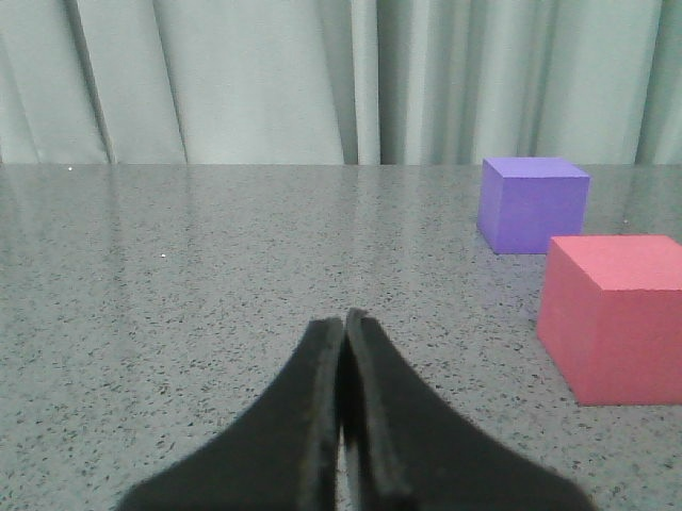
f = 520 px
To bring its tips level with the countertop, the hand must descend 88 mm.
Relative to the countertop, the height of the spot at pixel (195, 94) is 83 mm.
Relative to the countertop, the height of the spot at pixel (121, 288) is 0 mm.
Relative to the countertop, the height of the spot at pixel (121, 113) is 63 mm.
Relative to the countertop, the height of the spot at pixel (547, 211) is 34 mm.
